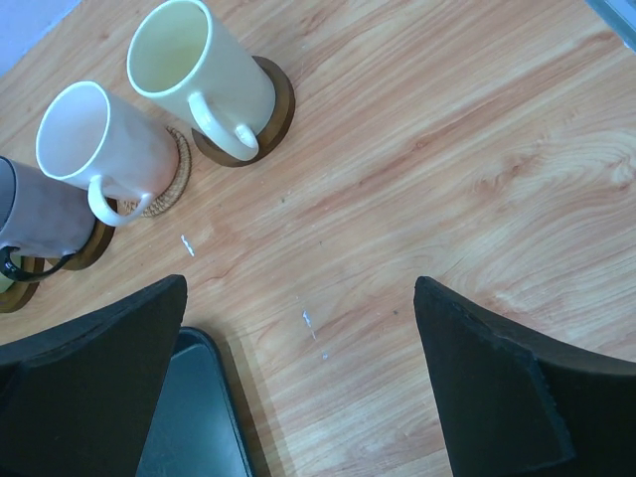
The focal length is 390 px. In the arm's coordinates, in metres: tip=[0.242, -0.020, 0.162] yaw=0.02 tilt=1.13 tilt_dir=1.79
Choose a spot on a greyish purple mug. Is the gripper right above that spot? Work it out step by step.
Greyish purple mug: at (47, 219)
Spot straight below the gripper: (384, 304)
Offset right in the image: about -0.303 m
Offset up in the image: about 0.080 m
Image right, in the arm's axes = (cos(yaw), sin(yaw)) = (cos(0.02), sin(0.02)) = (1.000, 0.020)
Image up, in the arm's axes = (-sin(yaw), cos(yaw)) = (-0.020, 1.000)
Move = offset right * image right + offset up * image up = -0.303 * (1.000, 0.020) + 0.080 * (-0.020, 1.000) = (-0.305, 0.074) m
Target = tip + move = (0.242, -0.020) + (-0.305, 0.074) = (-0.063, 0.054) m
Length of the move = sqrt((-0.305)^2 + 0.074^2) = 0.314 m
Lined up (within 0.02 m)? 0.314 >= 0.02, so no
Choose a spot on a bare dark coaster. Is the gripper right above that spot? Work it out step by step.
Bare dark coaster: at (16, 297)
Spot straight below the gripper: (384, 304)
Offset right in the image: about -0.424 m
Offset up in the image: about 0.012 m
Image right, in the arm's axes = (cos(yaw), sin(yaw)) = (cos(0.02), sin(0.02)) = (1.000, 0.020)
Image up, in the arm's axes = (-sin(yaw), cos(yaw)) = (-0.020, 1.000)
Move = offset right * image right + offset up * image up = -0.424 * (1.000, 0.020) + 0.012 * (-0.020, 1.000) = (-0.424, 0.004) m
Target = tip + move = (0.242, -0.020) + (-0.424, 0.004) = (-0.182, -0.016) m
Length of the move = sqrt((-0.424)^2 + 0.004^2) = 0.424 m
Lined up (within 0.02 m)? 0.424 >= 0.02, so no
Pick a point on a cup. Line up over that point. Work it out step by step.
Cup: at (195, 79)
Spot straight below the gripper: (384, 304)
Offset right in the image: about -0.106 m
Offset up in the image: about 0.152 m
Image right, in the arm's axes = (cos(yaw), sin(yaw)) = (cos(0.02), sin(0.02)) = (1.000, 0.020)
Image up, in the arm's axes = (-sin(yaw), cos(yaw)) = (-0.020, 1.000)
Move = offset right * image right + offset up * image up = -0.106 * (1.000, 0.020) + 0.152 * (-0.020, 1.000) = (-0.109, 0.150) m
Target = tip + move = (0.242, -0.020) + (-0.109, 0.150) = (0.133, 0.130) m
Length of the move = sqrt((-0.109)^2 + 0.150^2) = 0.185 m
Lined up already (within 0.02 m)? 0.185 >= 0.02, so no
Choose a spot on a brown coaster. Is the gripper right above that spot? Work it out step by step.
Brown coaster: at (276, 128)
Spot straight below the gripper: (384, 304)
Offset right in the image: about -0.089 m
Offset up in the image: about 0.155 m
Image right, in the arm's axes = (cos(yaw), sin(yaw)) = (cos(0.02), sin(0.02)) = (1.000, 0.020)
Image up, in the arm's axes = (-sin(yaw), cos(yaw)) = (-0.020, 1.000)
Move = offset right * image right + offset up * image up = -0.089 * (1.000, 0.020) + 0.155 * (-0.020, 1.000) = (-0.092, 0.153) m
Target = tip + move = (0.242, -0.020) + (-0.092, 0.153) = (0.150, 0.133) m
Length of the move = sqrt((-0.092)^2 + 0.153^2) = 0.179 m
Lined up (within 0.02 m)? 0.179 >= 0.02, so no
